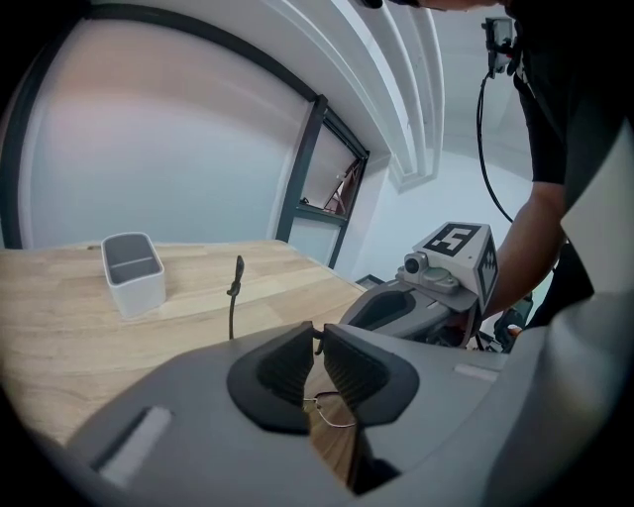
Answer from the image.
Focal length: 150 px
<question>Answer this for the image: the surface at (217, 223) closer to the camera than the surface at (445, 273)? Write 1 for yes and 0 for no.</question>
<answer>0</answer>
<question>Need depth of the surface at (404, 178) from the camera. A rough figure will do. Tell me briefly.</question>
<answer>214 cm or so.</answer>
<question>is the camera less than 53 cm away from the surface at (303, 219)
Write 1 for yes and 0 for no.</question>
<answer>0</answer>
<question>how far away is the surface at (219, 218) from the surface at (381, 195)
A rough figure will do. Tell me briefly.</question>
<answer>Roughly 163 cm in a straight line.</answer>
